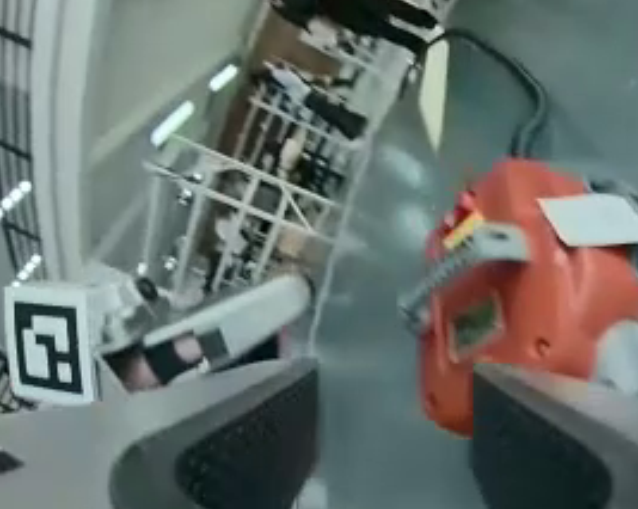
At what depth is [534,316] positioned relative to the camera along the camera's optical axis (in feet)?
0.743

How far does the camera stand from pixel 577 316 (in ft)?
0.668

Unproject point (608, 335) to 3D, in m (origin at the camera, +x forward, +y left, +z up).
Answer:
(0.201, -0.193, -0.065)

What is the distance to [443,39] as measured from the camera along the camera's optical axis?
1947 millimetres

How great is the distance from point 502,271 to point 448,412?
13.0 cm

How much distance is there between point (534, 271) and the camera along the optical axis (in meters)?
0.237

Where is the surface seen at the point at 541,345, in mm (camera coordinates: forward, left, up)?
(218, -148, -68)

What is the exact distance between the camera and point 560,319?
0.207m

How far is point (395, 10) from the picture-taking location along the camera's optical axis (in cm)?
225.3

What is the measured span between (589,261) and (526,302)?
5.4 cm

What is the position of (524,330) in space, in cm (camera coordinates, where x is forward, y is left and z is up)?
(23.0, -14.2, -5.9)

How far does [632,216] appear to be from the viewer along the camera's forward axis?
22.9 centimetres

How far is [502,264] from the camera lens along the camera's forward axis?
0.271m

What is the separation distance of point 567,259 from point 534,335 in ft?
0.199

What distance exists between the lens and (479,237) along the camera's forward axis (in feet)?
0.850
